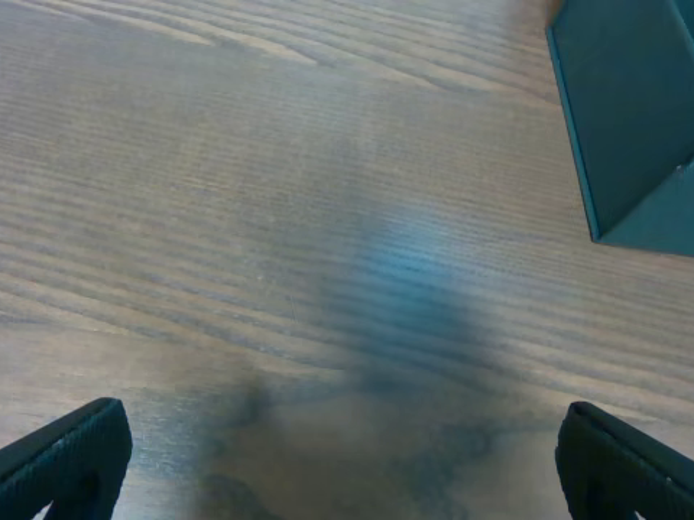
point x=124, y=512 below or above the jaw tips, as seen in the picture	below
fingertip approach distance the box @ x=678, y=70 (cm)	14
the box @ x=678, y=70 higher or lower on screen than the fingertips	higher
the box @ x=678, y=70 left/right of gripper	right
